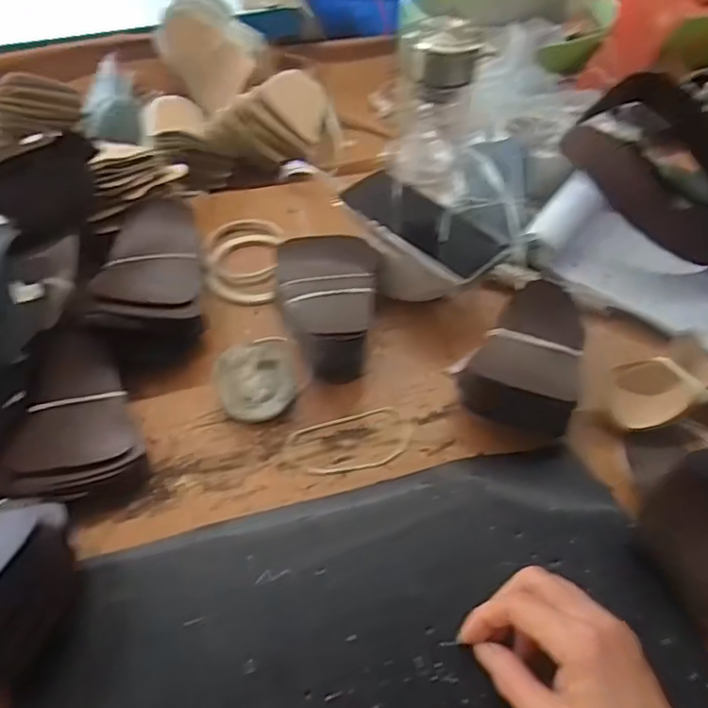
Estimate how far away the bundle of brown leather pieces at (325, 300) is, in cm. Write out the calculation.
Edge pixels: (325, 235), (326, 382)
Actual size ≈ 12.9 cm
Size in the image = √((326 - 325)² + (382 - 235)²) = 147 px
Focal length ≈ 630 px
Depth = focal length · actual size / size in the image = 630 · 12.9 / 147 = 55.3 cm
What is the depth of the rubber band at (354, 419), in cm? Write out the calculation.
Edge pixels: (288, 446), (409, 418)
Actual size ≈ 9.9 cm
Size in the image = √((409 - 288)² + (446 - 418)²) = 124 px
Depth = focal length · actual size / size in the image = 630 · 9.9 / 124 = 50.3 cm
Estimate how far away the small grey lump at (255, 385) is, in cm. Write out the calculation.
Edge pixels: (255, 340), (255, 423)
Actual size ≈ 6.9 cm
Size in the image = 423 - 340 = 83 px
Depth = focal length · actual size / size in the image = 630 · 6.9 / 83 = 52.4 cm
